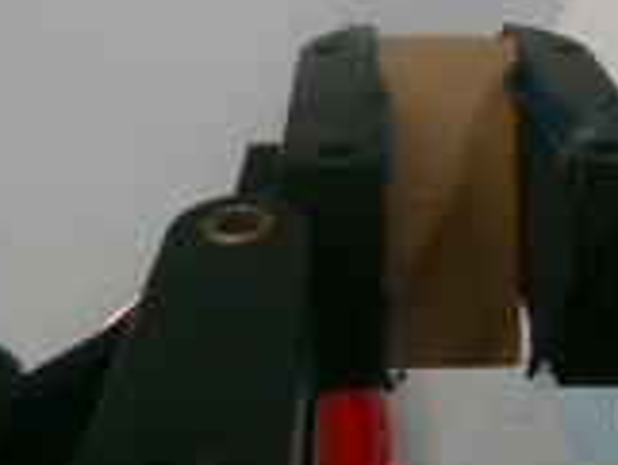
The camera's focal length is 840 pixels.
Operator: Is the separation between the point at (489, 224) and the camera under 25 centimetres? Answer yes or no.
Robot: Yes.
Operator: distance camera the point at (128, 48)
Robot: Approximately 23.3 centimetres.
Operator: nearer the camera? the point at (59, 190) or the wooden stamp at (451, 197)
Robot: The wooden stamp at (451, 197).
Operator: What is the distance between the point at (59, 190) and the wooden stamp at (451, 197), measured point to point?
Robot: Approximately 15.3 centimetres.
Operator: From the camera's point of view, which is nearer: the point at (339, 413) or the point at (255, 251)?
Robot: The point at (255, 251).
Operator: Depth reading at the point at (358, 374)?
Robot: Approximately 8.9 centimetres.
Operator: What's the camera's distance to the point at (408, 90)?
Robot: Approximately 10.0 centimetres.
